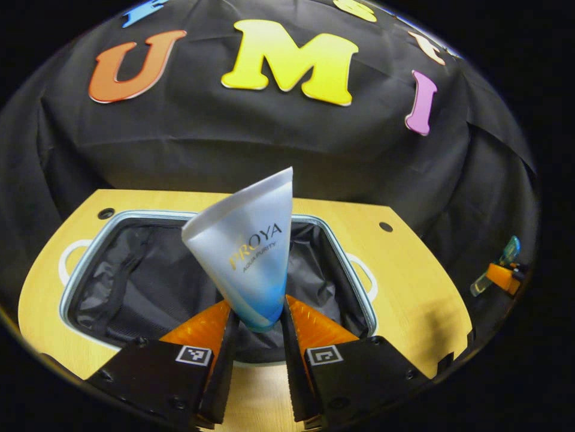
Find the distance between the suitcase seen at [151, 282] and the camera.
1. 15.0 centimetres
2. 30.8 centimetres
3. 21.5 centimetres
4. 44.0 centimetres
3
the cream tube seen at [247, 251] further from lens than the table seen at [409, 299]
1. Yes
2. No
2
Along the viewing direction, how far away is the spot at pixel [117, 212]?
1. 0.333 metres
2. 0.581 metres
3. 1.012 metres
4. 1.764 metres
1
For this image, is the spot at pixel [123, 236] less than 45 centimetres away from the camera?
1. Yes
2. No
1
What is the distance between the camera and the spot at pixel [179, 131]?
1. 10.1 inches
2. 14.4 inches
2
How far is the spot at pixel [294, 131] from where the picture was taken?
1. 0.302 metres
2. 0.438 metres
2
